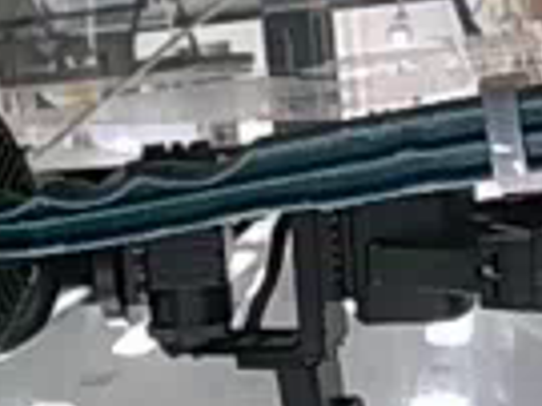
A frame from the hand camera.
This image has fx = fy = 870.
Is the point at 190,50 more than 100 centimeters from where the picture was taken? No.
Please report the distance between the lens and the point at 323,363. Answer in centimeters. 39.4 centimeters.
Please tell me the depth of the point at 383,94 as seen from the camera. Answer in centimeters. 64.7 centimeters.
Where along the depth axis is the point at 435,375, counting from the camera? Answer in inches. 26.3 inches.
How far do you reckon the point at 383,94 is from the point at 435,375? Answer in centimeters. 22.0 centimeters.
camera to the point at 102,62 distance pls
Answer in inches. 26.7 inches.
